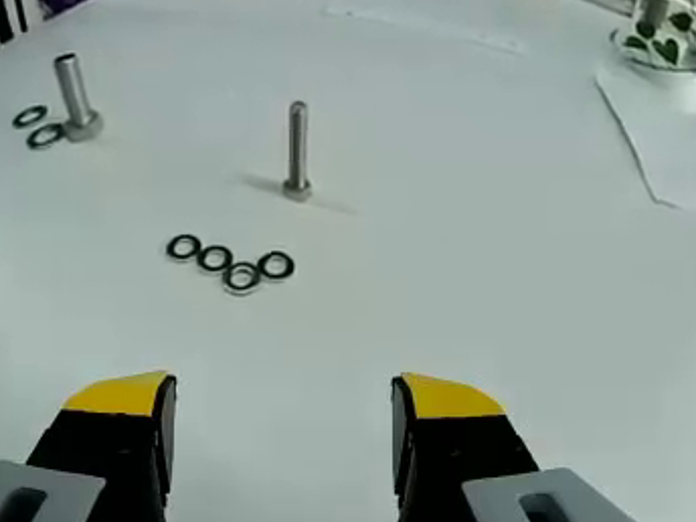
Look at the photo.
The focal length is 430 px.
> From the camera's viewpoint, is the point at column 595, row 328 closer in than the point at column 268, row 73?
Yep
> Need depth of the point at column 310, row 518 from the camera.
Around 5.7 in
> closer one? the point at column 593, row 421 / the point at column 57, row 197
The point at column 593, row 421
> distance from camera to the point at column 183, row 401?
Around 6.6 in
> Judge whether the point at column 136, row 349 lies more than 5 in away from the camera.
Yep
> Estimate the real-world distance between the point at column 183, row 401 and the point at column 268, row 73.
Around 12.2 in
